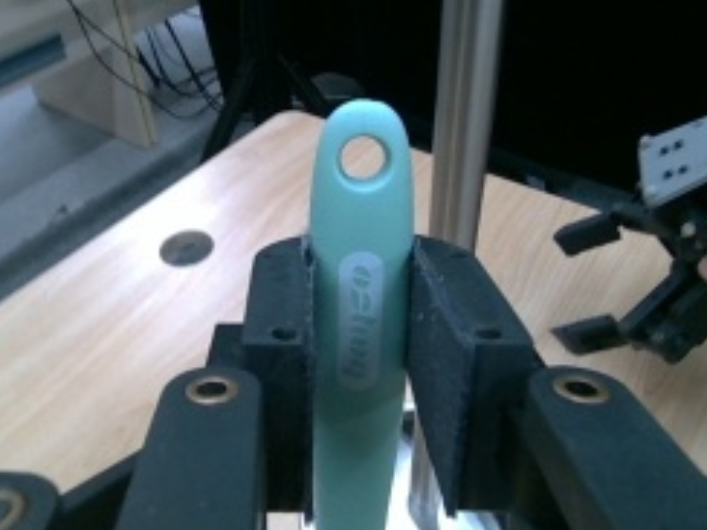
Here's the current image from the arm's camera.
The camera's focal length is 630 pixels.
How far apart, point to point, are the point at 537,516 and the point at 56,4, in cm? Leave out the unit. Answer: 167
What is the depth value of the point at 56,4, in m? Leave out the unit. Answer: 1.42
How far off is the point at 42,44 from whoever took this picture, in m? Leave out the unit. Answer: 1.44
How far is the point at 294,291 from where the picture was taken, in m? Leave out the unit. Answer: 0.09
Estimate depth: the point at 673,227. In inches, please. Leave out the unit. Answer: 15
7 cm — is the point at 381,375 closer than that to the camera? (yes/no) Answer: no
